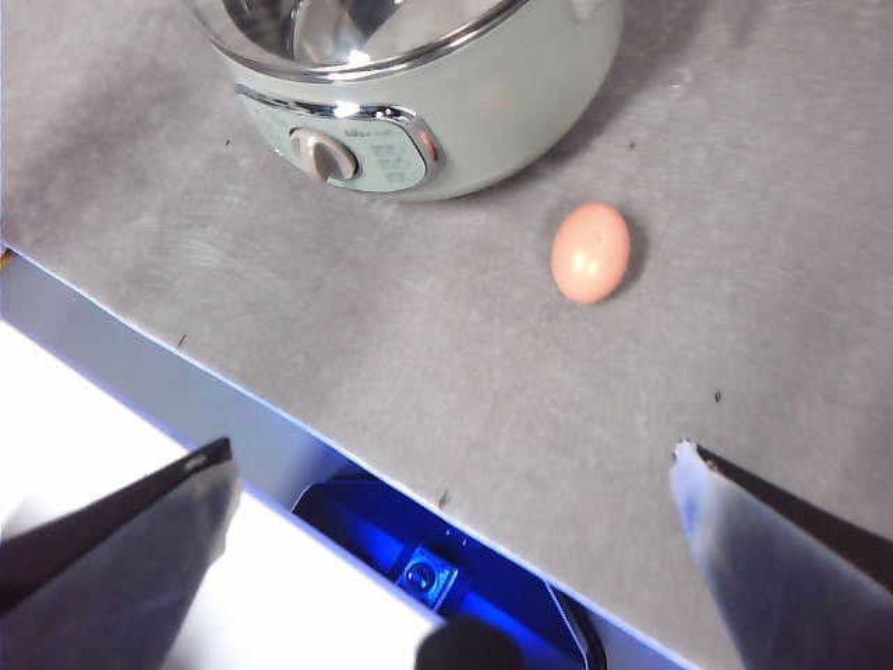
1. Before I pick it up, is the egg wider than 2 cm? Reply YES or NO.
YES
2. How far are the pot near column 475, row 98 and the egg near column 589, row 253 from each other?
Roughly 10.2 cm.
3. I'd like the distance from the camera to the pot.
I'd estimate 31.7 cm.
